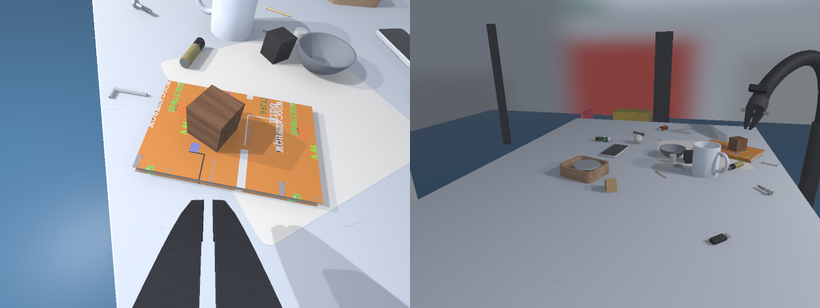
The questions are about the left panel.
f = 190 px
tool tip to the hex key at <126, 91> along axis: 18.3 cm.
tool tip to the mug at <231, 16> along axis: 29.9 cm.
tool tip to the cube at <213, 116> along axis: 8.5 cm.
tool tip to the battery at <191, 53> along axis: 24.8 cm.
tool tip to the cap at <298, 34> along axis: 30.6 cm.
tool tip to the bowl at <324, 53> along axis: 29.5 cm.
